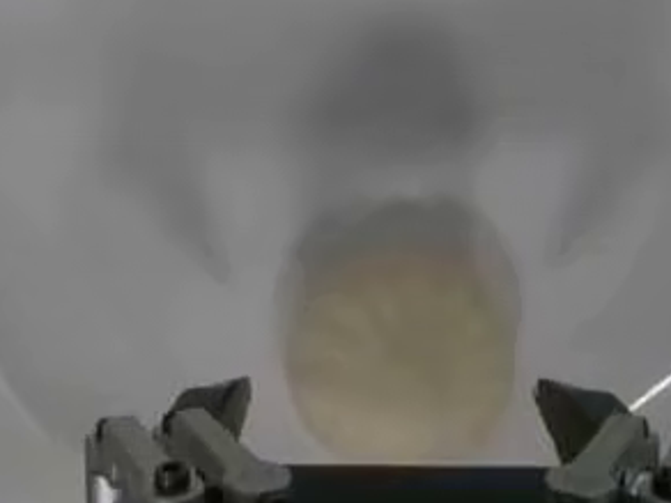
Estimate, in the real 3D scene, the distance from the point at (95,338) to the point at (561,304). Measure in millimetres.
169 mm.
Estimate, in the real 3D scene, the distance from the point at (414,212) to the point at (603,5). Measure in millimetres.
103 mm.
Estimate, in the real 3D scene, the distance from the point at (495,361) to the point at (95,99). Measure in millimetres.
173 mm.
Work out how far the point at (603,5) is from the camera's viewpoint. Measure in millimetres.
268 mm.
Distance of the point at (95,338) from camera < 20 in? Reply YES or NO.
YES.
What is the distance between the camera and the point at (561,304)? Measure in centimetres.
27.8 cm.
